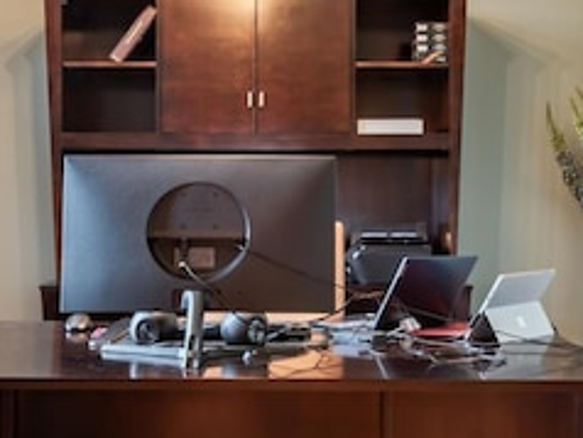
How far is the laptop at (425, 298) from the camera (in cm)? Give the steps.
Edge pixels: (375, 315), (466, 314)
Physical size ~ 23.4 cm
Size in pixels = sqrt((466 - 375)**2 + (315 - 314)**2) = 91 px
Focal length ~ 850 px
Depth = focal length * physical size / size in pixels = 850 * 23.4 / 91 = 218.6 cm
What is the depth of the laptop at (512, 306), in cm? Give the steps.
Edge pixels: (470, 329), (555, 329)
Physical size ~ 22.1 cm
Size in pixels = 555 - 470 = 85 px
Depth = focal length * physical size / size in pixels = 850 * 22.1 / 85 = 221.0 cm
